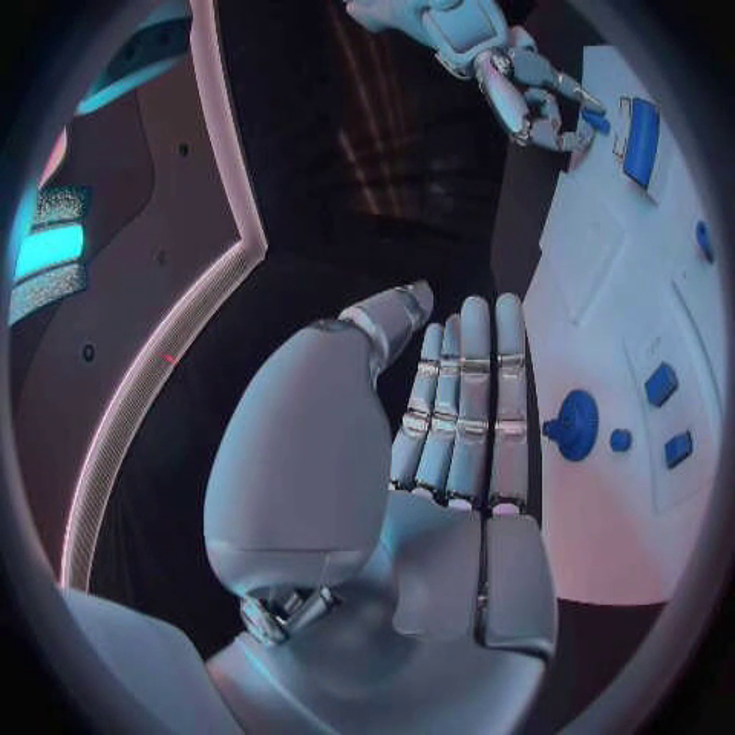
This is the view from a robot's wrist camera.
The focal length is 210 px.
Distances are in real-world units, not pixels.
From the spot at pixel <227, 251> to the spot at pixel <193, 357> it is 64.5 cm.
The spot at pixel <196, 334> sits 107.5 cm from the camera.
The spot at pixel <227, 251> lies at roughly 119.4 cm from the camera.
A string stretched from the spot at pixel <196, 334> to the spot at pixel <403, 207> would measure 139.3 cm.
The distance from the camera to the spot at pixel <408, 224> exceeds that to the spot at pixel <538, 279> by 68.9 cm.
